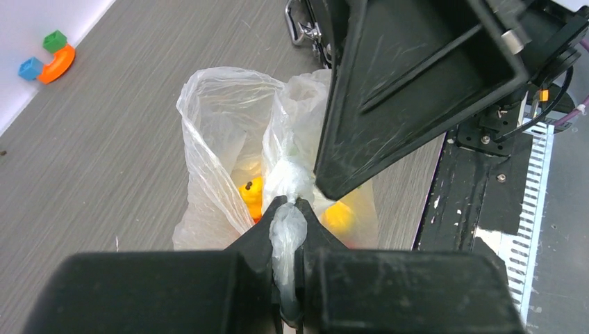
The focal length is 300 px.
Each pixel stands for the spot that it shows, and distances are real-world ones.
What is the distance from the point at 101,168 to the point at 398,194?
0.46m

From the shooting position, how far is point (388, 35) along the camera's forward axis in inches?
4.50

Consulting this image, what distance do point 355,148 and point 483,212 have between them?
33.9cm

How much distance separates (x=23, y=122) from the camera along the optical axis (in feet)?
1.75

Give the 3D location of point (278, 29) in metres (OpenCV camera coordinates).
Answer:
(-0.029, -0.252, 0.547)

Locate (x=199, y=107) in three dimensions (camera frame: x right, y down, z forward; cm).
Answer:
(-6.7, -4.3, 21.3)

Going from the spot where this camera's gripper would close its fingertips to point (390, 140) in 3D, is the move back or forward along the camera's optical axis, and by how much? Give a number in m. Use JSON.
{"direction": "back", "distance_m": 0.030}

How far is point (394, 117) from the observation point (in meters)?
0.12

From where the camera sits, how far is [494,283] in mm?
32

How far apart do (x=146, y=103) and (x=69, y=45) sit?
0.24m

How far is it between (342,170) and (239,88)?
13.2cm

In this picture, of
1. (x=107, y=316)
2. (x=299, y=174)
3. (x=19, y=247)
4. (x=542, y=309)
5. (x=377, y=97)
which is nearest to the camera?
(x=107, y=316)

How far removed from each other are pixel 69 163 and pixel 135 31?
0.29 m

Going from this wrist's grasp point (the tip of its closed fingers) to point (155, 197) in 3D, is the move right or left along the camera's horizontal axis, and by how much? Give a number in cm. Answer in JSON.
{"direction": "left", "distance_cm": 20.4}

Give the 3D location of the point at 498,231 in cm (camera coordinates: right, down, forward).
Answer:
(25.0, 7.8, 36.5)

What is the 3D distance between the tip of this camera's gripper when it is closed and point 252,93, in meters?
0.11

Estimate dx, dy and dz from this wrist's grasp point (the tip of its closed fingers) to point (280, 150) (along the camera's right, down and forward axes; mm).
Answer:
(-5, -28, 23)

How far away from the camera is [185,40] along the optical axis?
22.28 inches

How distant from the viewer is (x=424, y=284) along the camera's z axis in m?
0.03

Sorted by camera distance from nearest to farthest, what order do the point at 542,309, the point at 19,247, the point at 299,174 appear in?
1. the point at 299,174
2. the point at 542,309
3. the point at 19,247

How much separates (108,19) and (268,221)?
71.3 cm

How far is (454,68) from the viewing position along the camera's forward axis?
4.51 inches

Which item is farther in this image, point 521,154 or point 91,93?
point 91,93

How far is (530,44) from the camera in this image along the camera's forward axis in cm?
31.7

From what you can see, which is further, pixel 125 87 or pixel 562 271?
pixel 125 87

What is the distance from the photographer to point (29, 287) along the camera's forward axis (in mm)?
414

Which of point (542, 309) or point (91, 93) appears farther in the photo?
point (91, 93)
